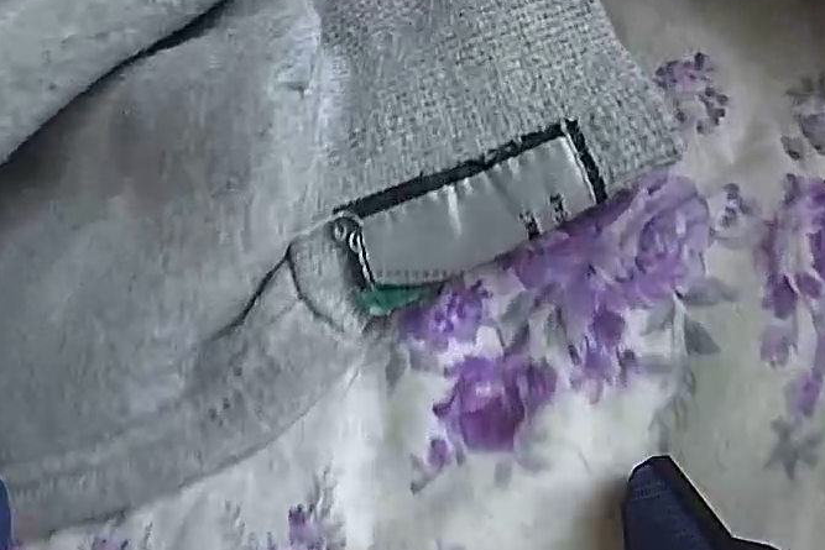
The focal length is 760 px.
- If this photo were printed as a transparency, would the pants at (94, 155) appear on the left or right when viewed face-up?
A: left B: right
- A
- Moving sideways, through which edge could the pants at (94, 155) leave the frame after the shorter trip: right or left?
A: right B: left
- B
